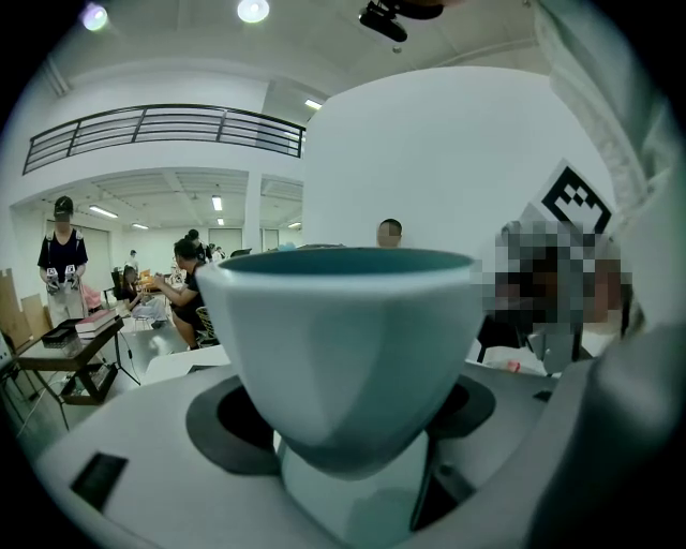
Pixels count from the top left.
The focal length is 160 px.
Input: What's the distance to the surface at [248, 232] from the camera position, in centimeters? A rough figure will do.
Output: 229cm
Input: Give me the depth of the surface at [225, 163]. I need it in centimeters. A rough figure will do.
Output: 188cm
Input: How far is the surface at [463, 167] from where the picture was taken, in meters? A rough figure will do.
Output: 0.89m
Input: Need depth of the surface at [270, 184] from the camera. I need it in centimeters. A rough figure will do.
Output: 287cm
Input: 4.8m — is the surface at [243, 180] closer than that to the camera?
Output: yes
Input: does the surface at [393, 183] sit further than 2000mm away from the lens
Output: no
